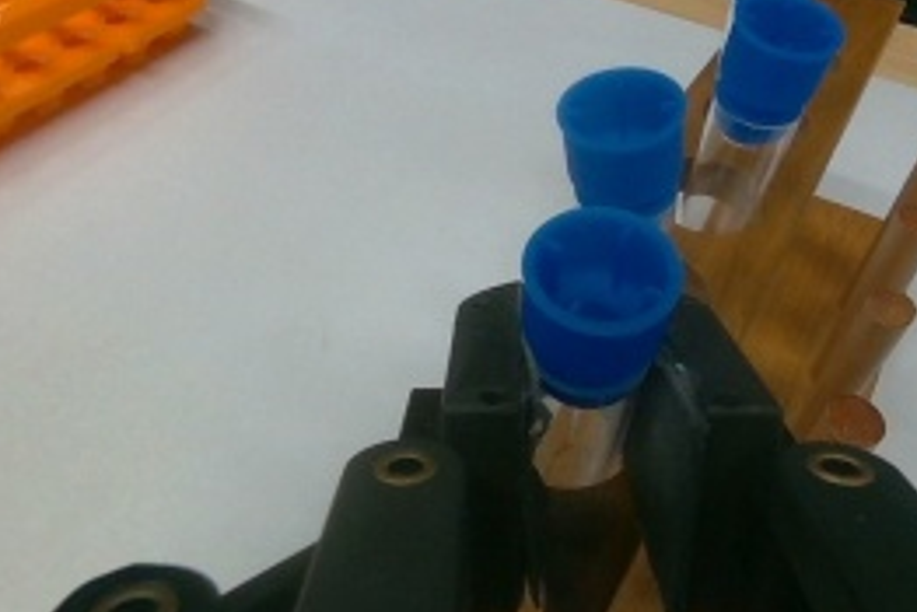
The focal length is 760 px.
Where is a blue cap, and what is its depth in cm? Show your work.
Position in the image: (621, 110)
Edges: (565, 141), (680, 141)
Size in pixels = 680 − 565 = 115 px
Actual size ≈ 1.2 cm
Distance = focal length × actual size ÷ size in pixels = 760 × 1.2 ÷ 115 = 7.9 cm
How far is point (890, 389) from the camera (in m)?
0.220
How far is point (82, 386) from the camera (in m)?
0.219
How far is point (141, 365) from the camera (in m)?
0.224
